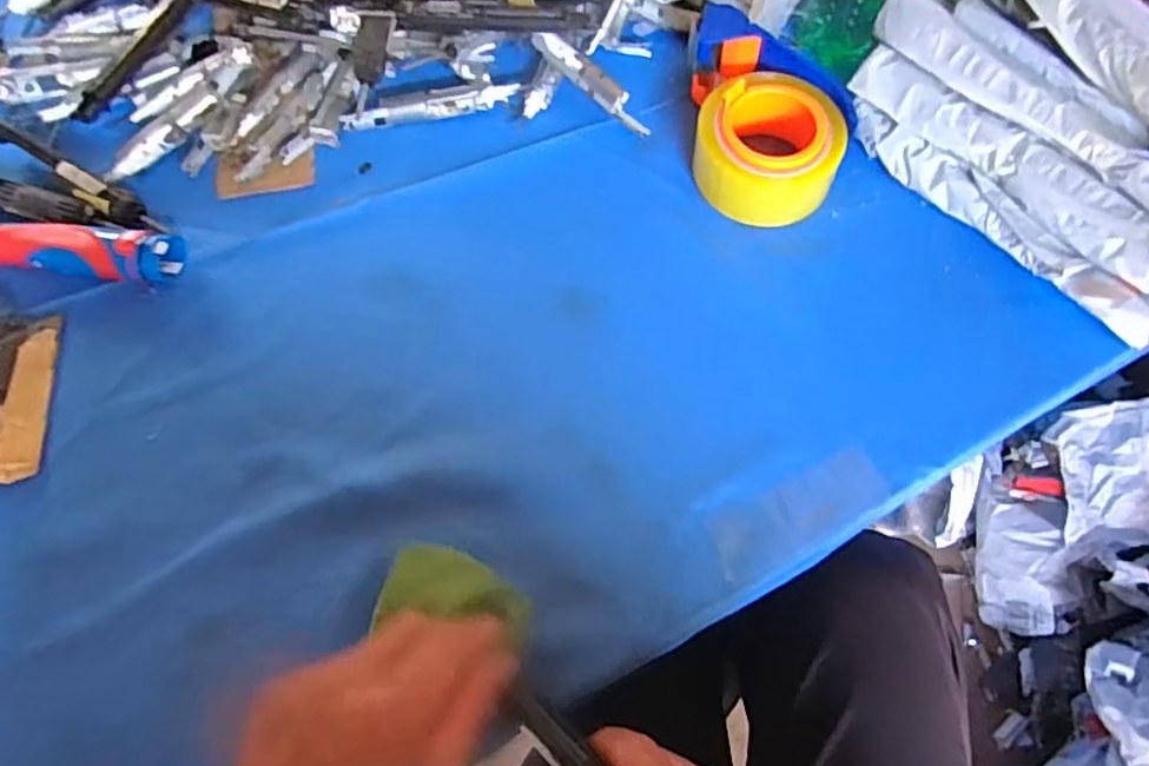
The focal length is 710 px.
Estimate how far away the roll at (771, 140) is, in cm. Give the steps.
Endpoints: (693, 142), (849, 141)
Real size: about 11.3 cm
Size in the image = sqrt((849 - 693)^2 + (142 - 141)^2) = 156 px
Depth = focal length * real size / size in the image = 710 * 11.3 / 156 = 51.4 cm
